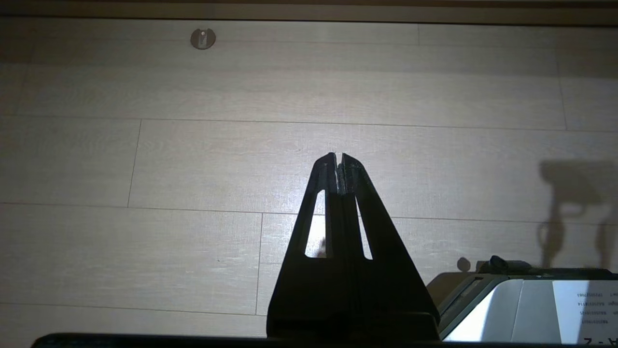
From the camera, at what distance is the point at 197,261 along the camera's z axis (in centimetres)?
62.5

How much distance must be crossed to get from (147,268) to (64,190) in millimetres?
258

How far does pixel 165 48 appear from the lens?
2.376 feet

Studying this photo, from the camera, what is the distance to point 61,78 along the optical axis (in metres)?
0.718

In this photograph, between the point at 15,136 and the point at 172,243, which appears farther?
the point at 15,136

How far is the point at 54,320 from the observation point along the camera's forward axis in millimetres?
615

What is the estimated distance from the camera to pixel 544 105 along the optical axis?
2.205ft

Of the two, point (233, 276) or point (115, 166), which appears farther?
point (115, 166)

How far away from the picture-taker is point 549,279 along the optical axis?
0.373 metres

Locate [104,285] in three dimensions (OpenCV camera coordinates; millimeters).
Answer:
(-412, 216, 624)

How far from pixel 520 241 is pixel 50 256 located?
0.954 meters

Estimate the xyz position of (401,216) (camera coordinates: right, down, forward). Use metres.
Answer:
(0.186, 0.077, 0.634)

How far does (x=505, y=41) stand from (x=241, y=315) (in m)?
0.818

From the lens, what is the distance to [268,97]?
693 millimetres

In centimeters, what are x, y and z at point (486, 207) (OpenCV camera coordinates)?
(36.0, 6.0, 63.3)

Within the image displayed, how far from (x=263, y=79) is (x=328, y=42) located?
0.563 ft

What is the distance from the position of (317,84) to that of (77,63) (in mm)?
562

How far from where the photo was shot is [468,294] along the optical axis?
1.309 ft

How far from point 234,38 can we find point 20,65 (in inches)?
19.87

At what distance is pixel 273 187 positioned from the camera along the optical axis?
65.2cm

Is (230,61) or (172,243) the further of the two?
(230,61)
